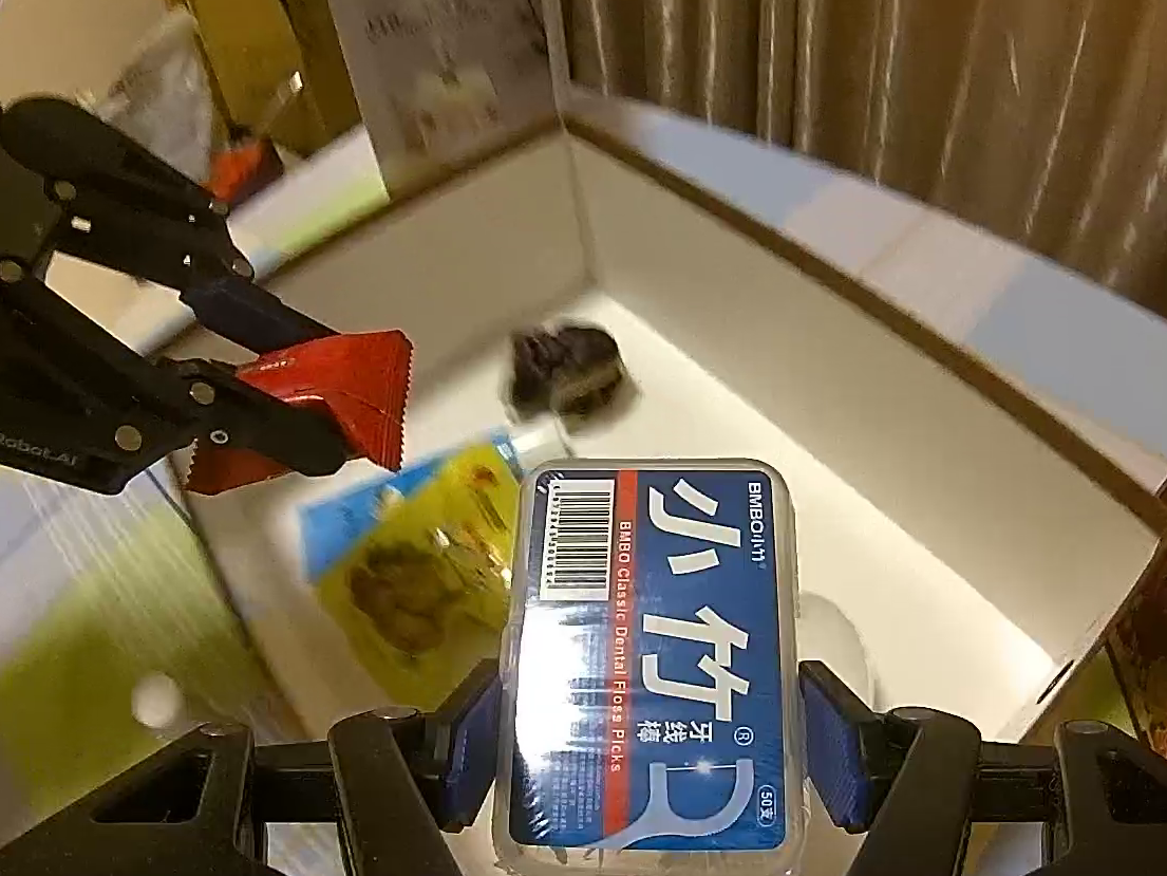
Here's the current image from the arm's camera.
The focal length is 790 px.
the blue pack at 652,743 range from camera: 11.8cm
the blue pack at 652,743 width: 4.8cm
